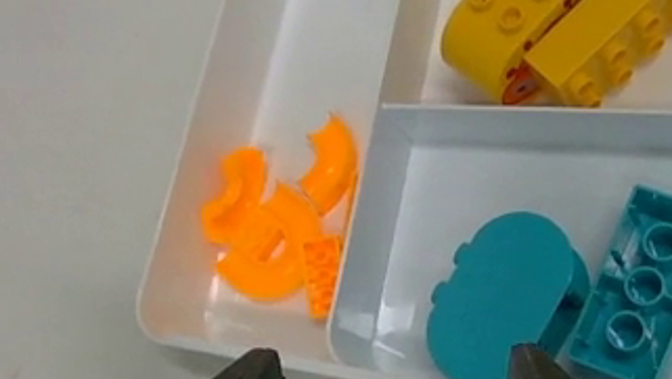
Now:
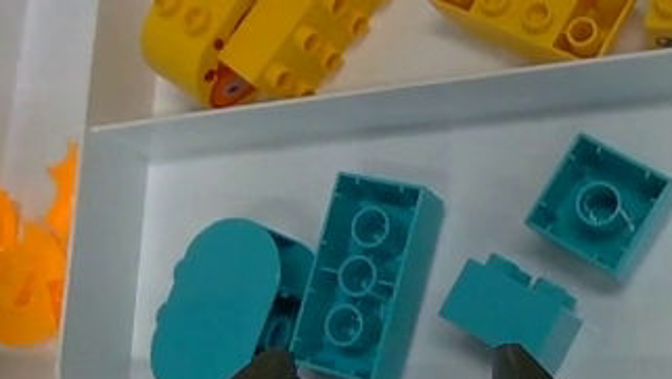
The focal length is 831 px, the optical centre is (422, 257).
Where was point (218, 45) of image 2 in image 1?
[527, 46]
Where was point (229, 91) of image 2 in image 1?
[518, 90]
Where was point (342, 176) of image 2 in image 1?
[639, 190]
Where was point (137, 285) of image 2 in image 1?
[389, 261]
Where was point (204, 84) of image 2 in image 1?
[503, 81]
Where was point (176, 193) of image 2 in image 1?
[435, 179]
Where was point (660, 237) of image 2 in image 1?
out of view
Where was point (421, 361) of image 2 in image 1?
out of view
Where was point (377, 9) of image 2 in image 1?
out of view
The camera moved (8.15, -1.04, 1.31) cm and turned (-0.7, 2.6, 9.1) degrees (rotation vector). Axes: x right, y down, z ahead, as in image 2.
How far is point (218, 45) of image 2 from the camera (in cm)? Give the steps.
Same point in image 1: (527, 46)
Lens distortion: small
With the camera's turn undone = (527, 46) rotated by (0.7, -2.6, -9.1) degrees = (454, 25)
Shift in x = 454 - 218 = 236 px
Pixels from centre = 454 - 422 = 32 px
Depth = (focal length · move right - pixels from centre · move ahead) / shift = (831 · 8.15 - 32 · 1.31) / 236 = (6772.65 - 41.92) / 236 = 6730.73 / 236 = 28.5 cm
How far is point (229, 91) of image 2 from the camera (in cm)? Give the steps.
Same point in image 1: (518, 90)
Lens distortion: small
With the camera's turn undone = (518, 90) rotated by (0.7, -2.6, -9.1) degrees = (452, 70)
Shift in x = 452 - 229 = 223 px
Pixels from centre = 452 - 422 = 30 px
Depth = (focal length · move right - pixels from centre · move ahead) / shift = (831 · 8.15 - 30 · 1.31) / 223 = (6772.65 - 39.3) / 223 = 6733.35 / 223 = 30.2 cm
